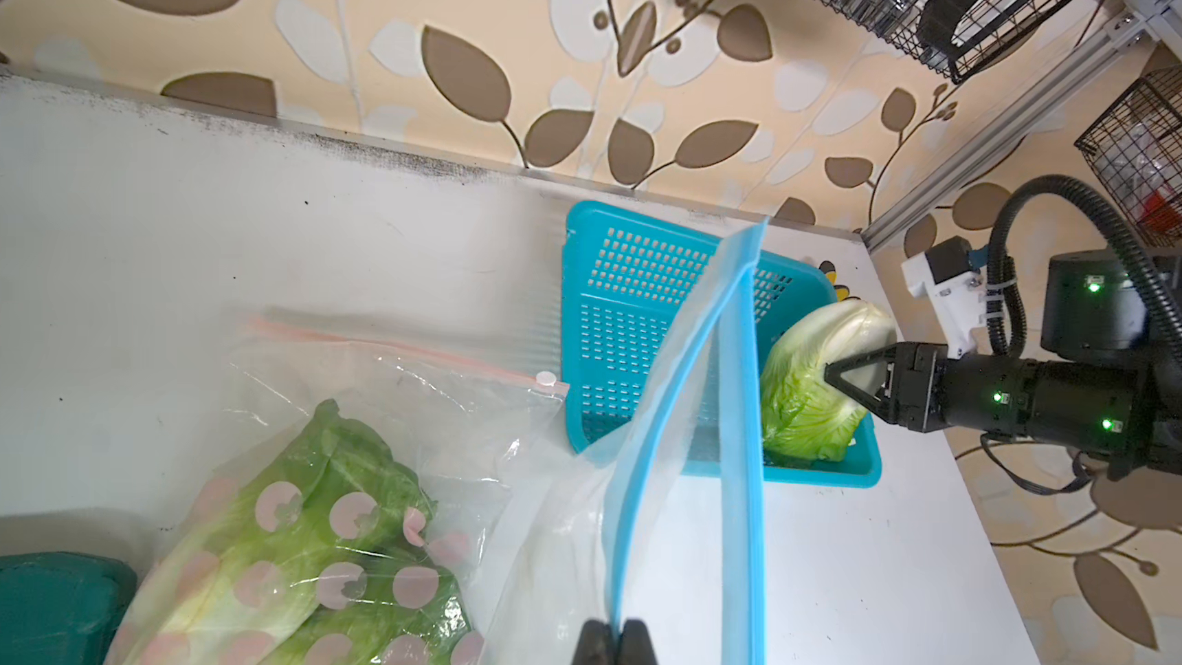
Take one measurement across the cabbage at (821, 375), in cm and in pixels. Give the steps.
True size ≈ 16.7 cm
Edge pixels: (789, 456), (852, 298)
Size in pixels = √((852 - 789)² + (456 - 298)²) = 170 px
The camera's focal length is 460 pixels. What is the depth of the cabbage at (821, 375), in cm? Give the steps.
Distance from the camera = focal length × true size / size in pixels = 460 × 16.7 / 170 = 45.2 cm
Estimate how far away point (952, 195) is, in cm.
78.7
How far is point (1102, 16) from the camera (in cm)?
57.9
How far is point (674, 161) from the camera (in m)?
0.654
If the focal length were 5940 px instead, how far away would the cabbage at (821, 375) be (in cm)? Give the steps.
Distance from the camera = focal length × true size / size in pixels = 5940 × 16.7 / 170 = 583.5 cm
